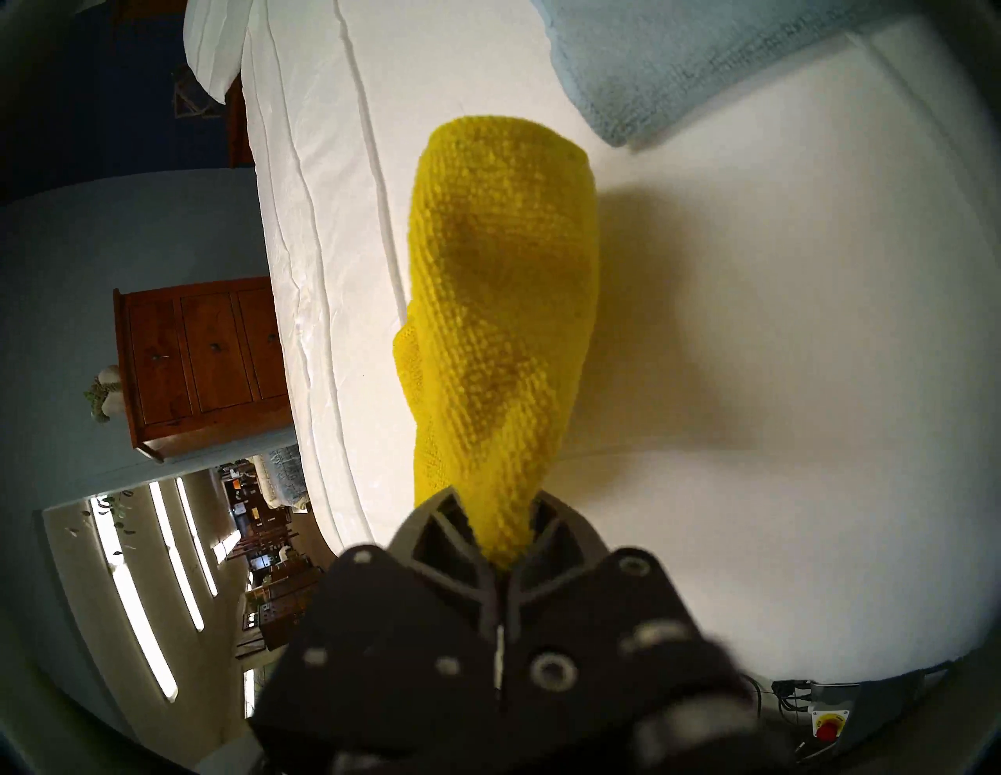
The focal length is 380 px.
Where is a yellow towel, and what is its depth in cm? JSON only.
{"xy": [491, 343], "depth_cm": 9.0}
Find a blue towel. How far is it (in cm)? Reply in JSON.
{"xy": [637, 63], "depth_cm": 9.5}
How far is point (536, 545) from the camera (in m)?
0.084
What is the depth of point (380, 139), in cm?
27.4
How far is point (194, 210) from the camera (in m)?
1.871
